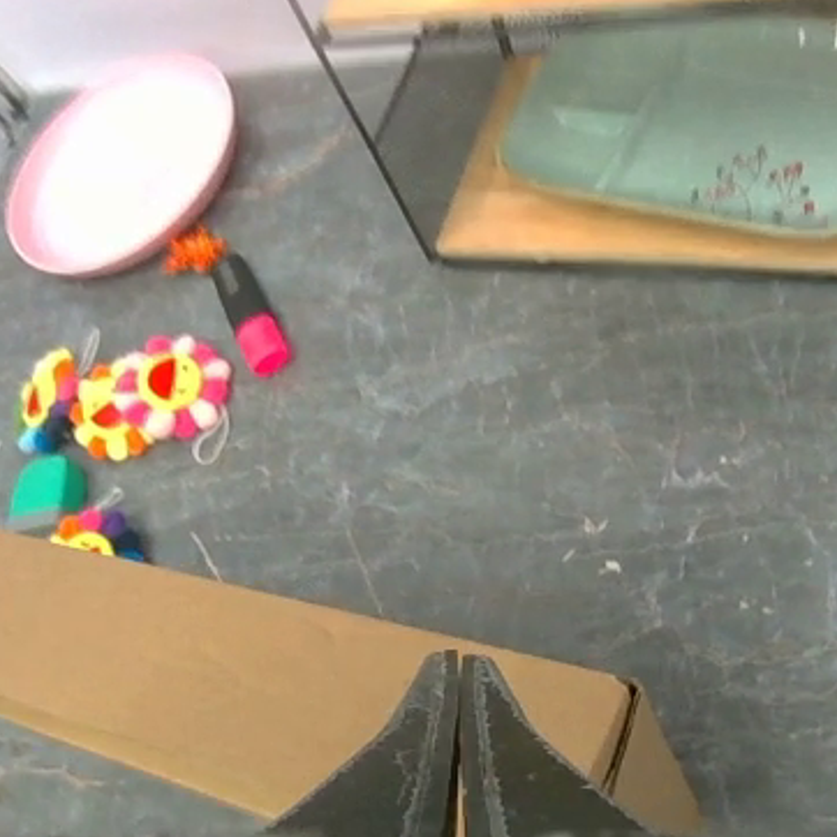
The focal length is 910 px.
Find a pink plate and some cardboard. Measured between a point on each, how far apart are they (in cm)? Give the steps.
Pink plate: pixel (130, 165), depth ≈ 68.4 cm
Cardboard: pixel (236, 692), depth ≈ 25.4 cm
Gap across the image ≈ 38.6 cm
Depth gap = 68.4 - 25.4 = 43.0 cm
Total distance = sqrt(gap across the image^2 + depth gap^2) = sqrt(38.6^2 + 43.0^2) = 57.8 cm
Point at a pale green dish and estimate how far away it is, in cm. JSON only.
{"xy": [778, 126], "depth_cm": 47.0}
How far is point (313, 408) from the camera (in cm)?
54.0
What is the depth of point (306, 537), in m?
0.506
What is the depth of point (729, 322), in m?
0.466
